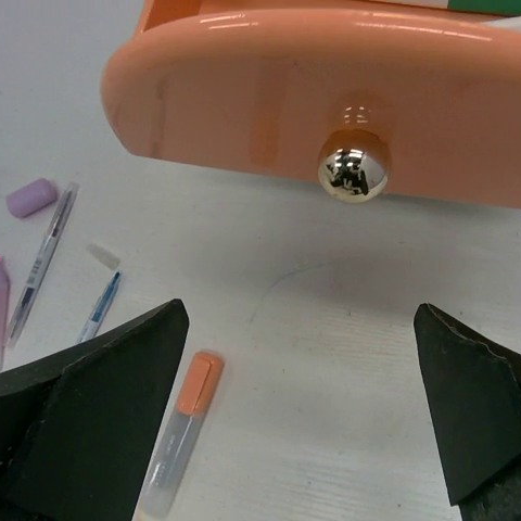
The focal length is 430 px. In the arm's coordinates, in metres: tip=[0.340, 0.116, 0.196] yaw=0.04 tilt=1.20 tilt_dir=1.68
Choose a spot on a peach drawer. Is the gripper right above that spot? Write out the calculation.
Peach drawer: pixel (474, 113)
Going straight down, the gripper lands at: (349, 359)
Error right in the image ≈ 0.056 m
Error up in the image ≈ 0.041 m
Image right, in the arm's axes = (cos(yaw), sin(yaw)) = (cos(0.04), sin(0.04)) = (0.999, 0.040)
Image up, in the arm's axes = (-sin(yaw), cos(yaw)) = (-0.040, 0.999)
Move = error right × image right + error up × image up = 0.056 × (0.999, 0.040) + 0.041 × (-0.040, 0.999) = (0.054, 0.043) m
New position = tip + move = (0.340, 0.116) + (0.054, 0.043) = (0.394, 0.159) m
Length of the move = √(0.054² + 0.043²) = 0.069 m
Lined up (within 0.02 m)? 0.069 ≥ 0.02, so no
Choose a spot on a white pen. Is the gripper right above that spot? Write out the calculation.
White pen: pixel (62, 212)
Going straight down, the gripper lands at: (349, 359)
Error right in the image ≈ -0.260 m
Error up in the image ≈ 0.133 m
Image right, in the arm's axes = (cos(yaw), sin(yaw)) = (cos(0.04), sin(0.04)) = (0.999, 0.040)
Image up, in the arm's axes = (-sin(yaw), cos(yaw)) = (-0.040, 0.999)
Move = error right × image right + error up × image up = -0.260 × (0.999, 0.040) + 0.133 × (-0.040, 0.999) = (-0.265, 0.122) m
New position = tip + move = (0.340, 0.116) + (-0.265, 0.122) = (0.075, 0.238) m
Length of the move = √((-0.265)² + 0.122²) = 0.292 m
Lined up (within 0.02 m)? 0.292 ≥ 0.02, so no
